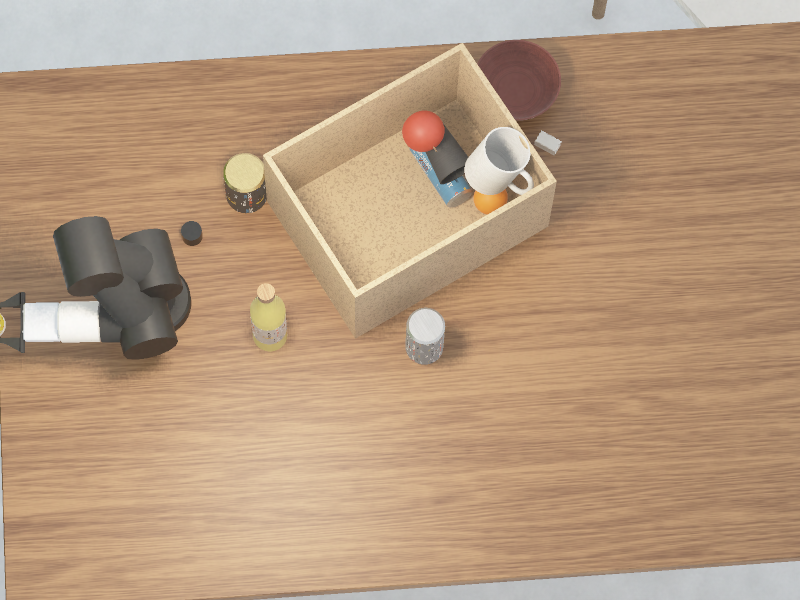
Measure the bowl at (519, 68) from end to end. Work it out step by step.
True size: about 14.7 cm
Endpoints: (502, 42), (547, 109)
Size in pixels = sqrt((547 - 502)^2 + (109 - 42)^2) = 81 px
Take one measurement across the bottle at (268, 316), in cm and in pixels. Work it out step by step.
True size: about 5.7 cm
Endpoints: (251, 318), (285, 315)
Size in pixels = sqrt((285 - 251)^2 + (318 - 315)^2) = 34 px
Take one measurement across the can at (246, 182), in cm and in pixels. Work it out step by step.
True size: about 6.8 cm
Endpoints: (225, 184), (264, 181)
Size in pixels = sqrt((264 - 225)^2 + (184 - 181)^2) = 39 px
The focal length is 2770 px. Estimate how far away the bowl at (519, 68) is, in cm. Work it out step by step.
Depth = focal length * true size / size in pixels = 2770 * 14.7 / 81 = 502.7 cm
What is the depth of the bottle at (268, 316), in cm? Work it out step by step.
Depth = focal length * true size / size in pixels = 2770 * 5.7 / 34 = 464.4 cm
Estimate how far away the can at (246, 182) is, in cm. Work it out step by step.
Depth = focal length * true size / size in pixels = 2770 * 6.8 / 39 = 483.0 cm
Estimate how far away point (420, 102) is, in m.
4.877
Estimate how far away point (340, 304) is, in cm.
477.7
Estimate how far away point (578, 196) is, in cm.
491.4
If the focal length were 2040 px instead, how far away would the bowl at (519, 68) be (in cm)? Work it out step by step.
Depth = focal length * true size / size in pixels = 2040 * 14.7 / 81 = 370.2 cm
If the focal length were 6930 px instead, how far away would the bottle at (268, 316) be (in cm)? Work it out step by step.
Depth = focal length * true size / size in pixels = 6930 * 5.7 / 34 = 1161.8 cm
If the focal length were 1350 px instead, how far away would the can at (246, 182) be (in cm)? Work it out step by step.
Depth = focal length * true size / size in pixels = 1350 * 6.8 / 39 = 235.4 cm
